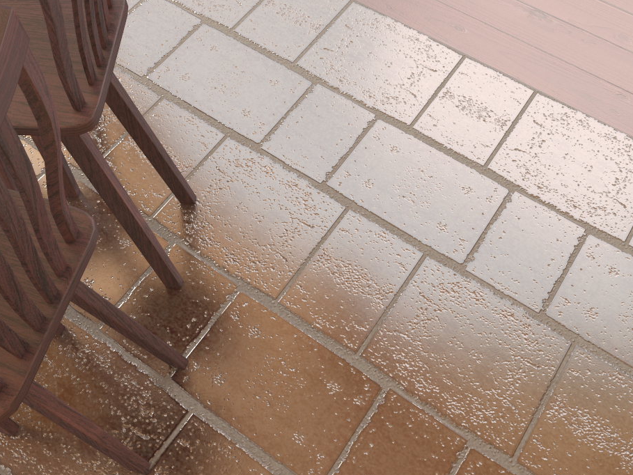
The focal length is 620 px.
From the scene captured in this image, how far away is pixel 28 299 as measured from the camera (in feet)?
2.98

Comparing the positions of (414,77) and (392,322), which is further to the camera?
(414,77)

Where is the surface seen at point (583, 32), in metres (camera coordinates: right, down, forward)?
(1.06, -0.81, 2.45)

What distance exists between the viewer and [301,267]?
6.50ft

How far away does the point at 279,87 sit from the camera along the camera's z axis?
90.9 inches

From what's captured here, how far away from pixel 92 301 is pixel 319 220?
3.06 feet

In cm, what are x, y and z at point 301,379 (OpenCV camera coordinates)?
(-5, 42, 182)

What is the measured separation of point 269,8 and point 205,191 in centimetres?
89

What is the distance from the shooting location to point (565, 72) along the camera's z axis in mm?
2361

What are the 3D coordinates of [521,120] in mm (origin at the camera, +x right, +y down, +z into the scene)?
(744, -427, 2256)

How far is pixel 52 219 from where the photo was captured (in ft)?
3.55

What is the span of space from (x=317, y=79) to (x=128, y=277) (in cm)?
101

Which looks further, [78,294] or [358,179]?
[358,179]

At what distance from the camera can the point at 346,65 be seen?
7.75 ft

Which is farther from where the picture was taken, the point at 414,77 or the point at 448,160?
the point at 414,77

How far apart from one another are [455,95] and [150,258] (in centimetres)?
127

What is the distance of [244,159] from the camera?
216cm

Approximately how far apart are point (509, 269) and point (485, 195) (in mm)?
280

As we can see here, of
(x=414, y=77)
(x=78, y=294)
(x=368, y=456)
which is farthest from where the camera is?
(x=414, y=77)

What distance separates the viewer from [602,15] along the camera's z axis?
2497 millimetres

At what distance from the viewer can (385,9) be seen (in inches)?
98.3

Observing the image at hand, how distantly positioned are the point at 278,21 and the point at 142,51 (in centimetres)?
55

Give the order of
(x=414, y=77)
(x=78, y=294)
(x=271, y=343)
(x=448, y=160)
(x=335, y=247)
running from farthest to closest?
(x=414, y=77)
(x=448, y=160)
(x=335, y=247)
(x=271, y=343)
(x=78, y=294)
